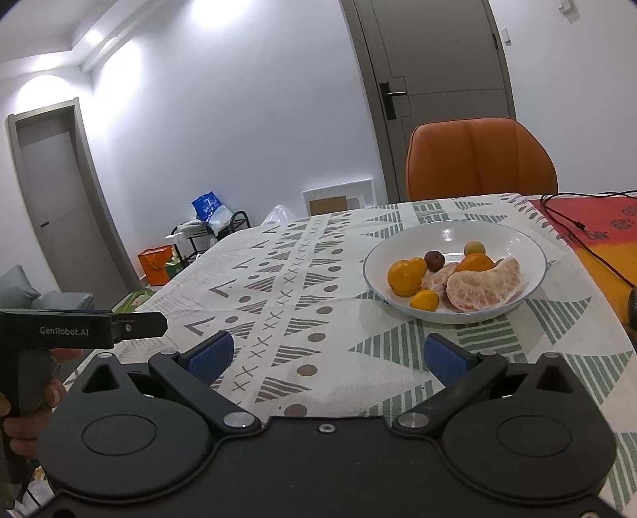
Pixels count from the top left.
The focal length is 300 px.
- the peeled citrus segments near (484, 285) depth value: 10.0 in
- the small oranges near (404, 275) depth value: 11.9 in
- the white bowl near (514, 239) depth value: 12.3 in
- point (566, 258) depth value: 10.7 in
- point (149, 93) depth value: 68.9 in
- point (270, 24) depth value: 55.4 in
